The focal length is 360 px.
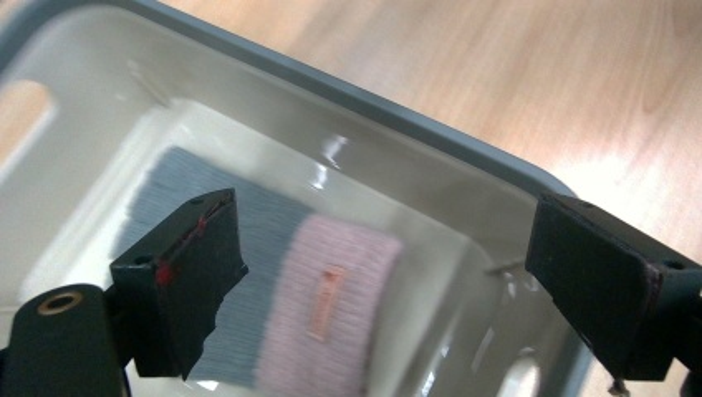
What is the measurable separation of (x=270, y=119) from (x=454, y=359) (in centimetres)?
16.2

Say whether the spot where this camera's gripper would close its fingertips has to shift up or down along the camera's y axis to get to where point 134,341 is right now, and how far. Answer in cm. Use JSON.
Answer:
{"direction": "down", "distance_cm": 1.8}

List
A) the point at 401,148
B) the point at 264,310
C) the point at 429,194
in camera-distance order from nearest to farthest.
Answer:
the point at 401,148, the point at 429,194, the point at 264,310

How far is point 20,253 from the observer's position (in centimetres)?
20.3

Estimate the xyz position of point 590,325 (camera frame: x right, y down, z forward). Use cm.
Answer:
(4.9, 2.6, 7.3)

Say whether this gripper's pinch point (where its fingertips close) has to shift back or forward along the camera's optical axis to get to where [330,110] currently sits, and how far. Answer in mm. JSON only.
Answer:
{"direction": "forward", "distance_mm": 45}

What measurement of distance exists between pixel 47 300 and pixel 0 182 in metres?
0.178

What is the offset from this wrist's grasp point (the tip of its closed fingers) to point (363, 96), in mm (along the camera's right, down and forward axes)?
(-5, -47, 24)

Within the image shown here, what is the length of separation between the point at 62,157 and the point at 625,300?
0.844 ft

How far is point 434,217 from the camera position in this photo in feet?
0.653

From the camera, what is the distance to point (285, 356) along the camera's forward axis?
0.191 m

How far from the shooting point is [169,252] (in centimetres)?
6.6

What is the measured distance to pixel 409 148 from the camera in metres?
0.148

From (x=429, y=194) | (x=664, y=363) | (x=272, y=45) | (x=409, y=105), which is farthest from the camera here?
(x=272, y=45)

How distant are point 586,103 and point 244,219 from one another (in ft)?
0.714

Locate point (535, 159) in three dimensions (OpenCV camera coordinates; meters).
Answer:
(0.107, -0.023, 0.208)

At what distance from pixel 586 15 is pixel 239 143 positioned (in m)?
0.239

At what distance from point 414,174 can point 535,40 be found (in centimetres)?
14.2

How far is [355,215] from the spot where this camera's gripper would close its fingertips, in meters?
0.097

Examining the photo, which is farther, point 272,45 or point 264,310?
point 272,45

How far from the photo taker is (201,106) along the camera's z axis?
0.805 ft

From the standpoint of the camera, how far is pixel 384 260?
0.196 metres

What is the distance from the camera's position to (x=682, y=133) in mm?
201

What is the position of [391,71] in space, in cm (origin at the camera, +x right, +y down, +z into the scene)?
(2.7, -8.4, 23.7)

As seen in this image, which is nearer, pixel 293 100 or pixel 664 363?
pixel 664 363

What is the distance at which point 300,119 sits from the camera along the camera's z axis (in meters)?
0.184

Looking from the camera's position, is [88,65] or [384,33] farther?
[384,33]
